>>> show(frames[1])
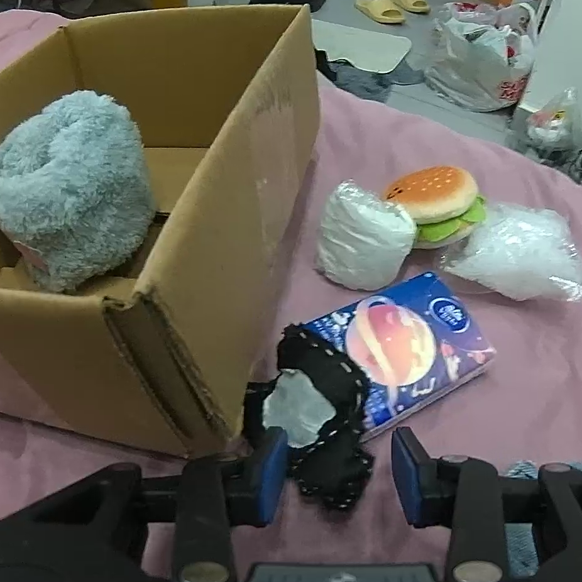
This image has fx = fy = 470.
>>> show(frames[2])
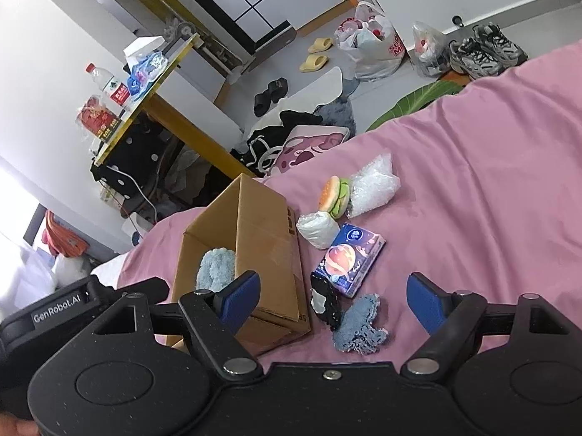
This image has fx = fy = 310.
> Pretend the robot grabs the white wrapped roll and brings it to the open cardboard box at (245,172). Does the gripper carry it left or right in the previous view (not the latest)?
left
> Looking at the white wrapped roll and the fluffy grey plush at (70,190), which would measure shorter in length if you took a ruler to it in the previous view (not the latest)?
the white wrapped roll
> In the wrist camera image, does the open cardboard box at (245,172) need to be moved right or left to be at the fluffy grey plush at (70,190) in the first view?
left
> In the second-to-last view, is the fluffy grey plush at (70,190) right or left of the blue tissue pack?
left
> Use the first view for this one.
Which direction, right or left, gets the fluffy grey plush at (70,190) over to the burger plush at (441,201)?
right
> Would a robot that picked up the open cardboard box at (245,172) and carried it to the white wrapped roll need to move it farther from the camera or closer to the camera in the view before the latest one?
farther
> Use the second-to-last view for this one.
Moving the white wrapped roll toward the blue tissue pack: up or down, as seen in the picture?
down
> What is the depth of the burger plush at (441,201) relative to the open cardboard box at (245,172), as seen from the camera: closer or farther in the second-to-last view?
farther
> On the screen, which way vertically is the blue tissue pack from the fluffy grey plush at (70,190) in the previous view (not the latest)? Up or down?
down
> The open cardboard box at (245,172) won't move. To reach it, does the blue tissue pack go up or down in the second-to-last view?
up
